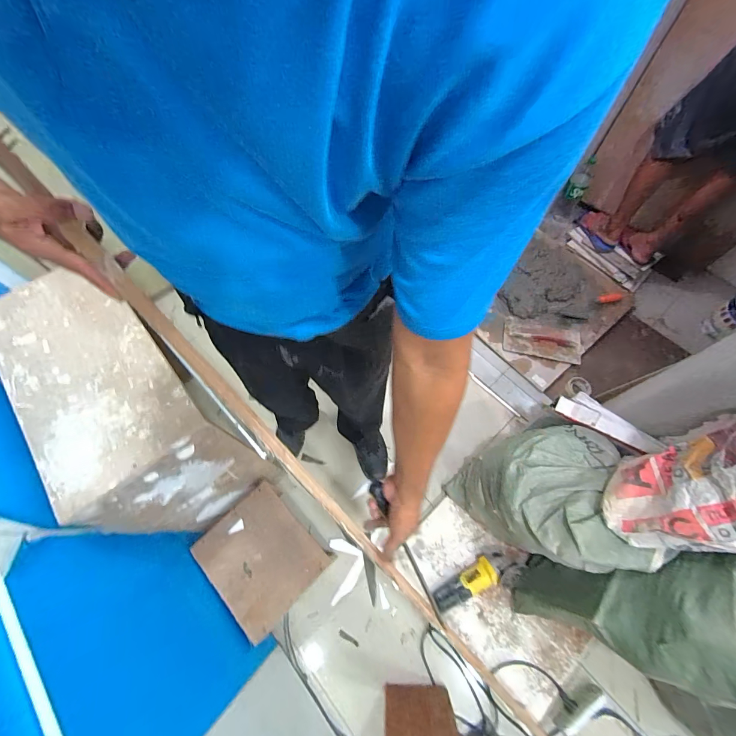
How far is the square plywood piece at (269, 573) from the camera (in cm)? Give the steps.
Edge pixels: (222, 516), (292, 605)
Physical span ≈ 32.4 cm
Span in pixels = sqrt((292 - 222)^2 + (605 - 516)^2) = 113 px
Focal length ≈ 330 px
Distance = focal length * physical span / span in pixels = 330 * 32.4 / 113 = 94.6 cm
